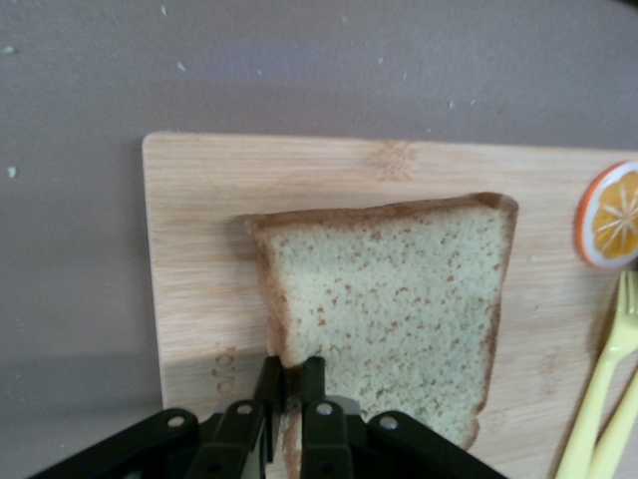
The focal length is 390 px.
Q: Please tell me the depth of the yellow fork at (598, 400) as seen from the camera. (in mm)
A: 236mm
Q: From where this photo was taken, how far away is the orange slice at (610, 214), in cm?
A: 19.9cm
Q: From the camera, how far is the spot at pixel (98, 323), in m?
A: 0.161m
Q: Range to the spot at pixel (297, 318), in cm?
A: 14.7cm
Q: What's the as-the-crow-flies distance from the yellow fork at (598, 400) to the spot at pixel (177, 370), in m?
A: 0.248m
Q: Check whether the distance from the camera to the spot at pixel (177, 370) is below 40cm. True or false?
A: true
